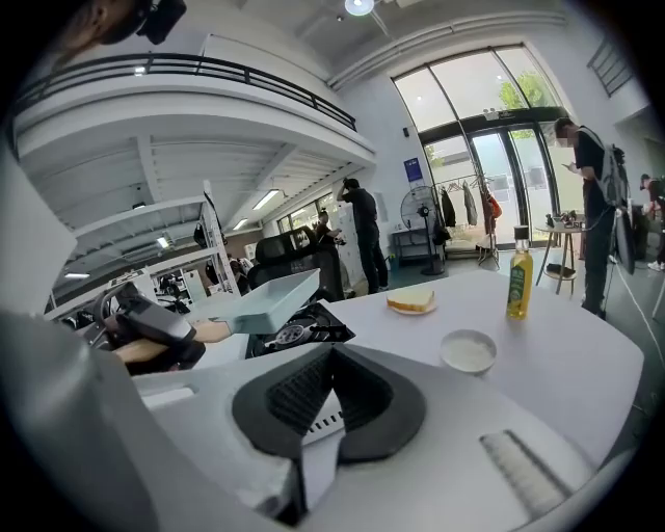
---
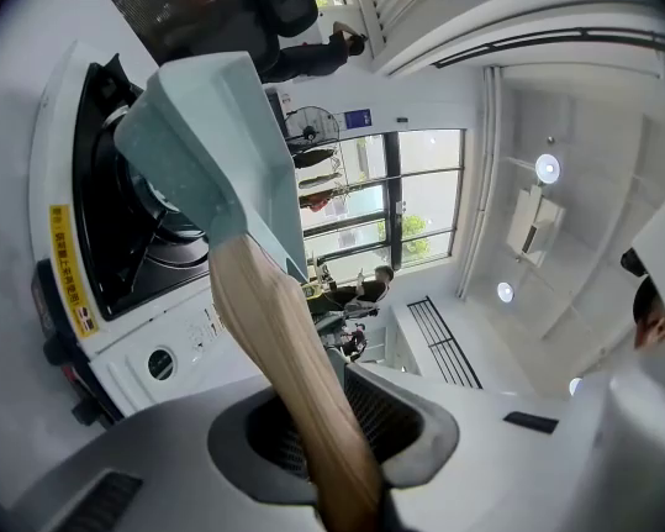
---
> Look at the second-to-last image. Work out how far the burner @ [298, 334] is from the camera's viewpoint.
I'd say 0.30 meters.
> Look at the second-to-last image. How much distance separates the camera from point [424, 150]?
2.32 meters, roughly.
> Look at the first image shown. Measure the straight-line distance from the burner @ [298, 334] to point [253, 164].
Just about 2.96 meters.
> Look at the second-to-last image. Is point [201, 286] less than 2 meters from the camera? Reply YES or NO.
NO
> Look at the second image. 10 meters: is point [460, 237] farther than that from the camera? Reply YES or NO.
NO
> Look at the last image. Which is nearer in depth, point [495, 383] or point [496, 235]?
The closer one is point [495, 383].
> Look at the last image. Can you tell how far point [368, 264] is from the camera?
4.59 meters or so.
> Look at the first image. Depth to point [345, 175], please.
That's 3.35 meters.
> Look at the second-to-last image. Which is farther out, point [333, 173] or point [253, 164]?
The farther one is point [333, 173].
